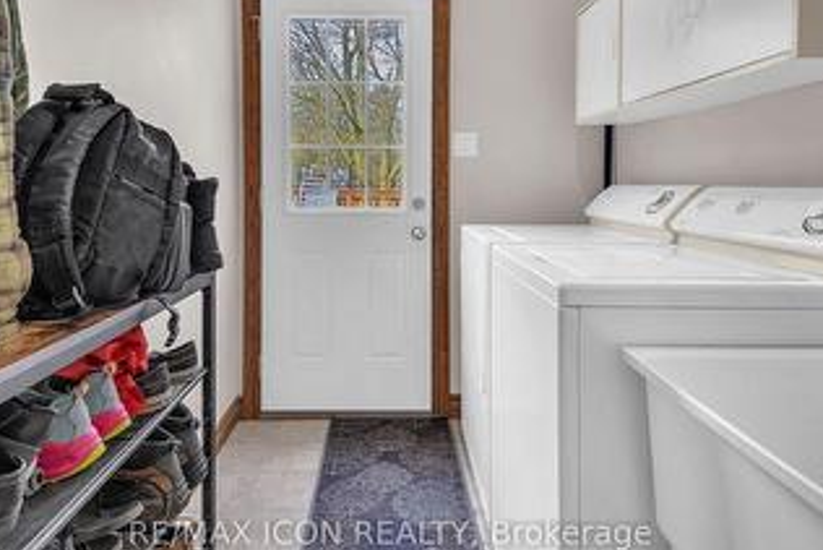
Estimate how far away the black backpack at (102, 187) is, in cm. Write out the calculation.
Edge pixels: (96, 84), (96, 310)
True span ≈ 32.9 cm
Span in pixels = 310 − 84 = 226 px
Focal length ≈ 650 px
Depth = focal length × true span / span in pixels = 650 × 32.9 / 226 = 94.6 cm
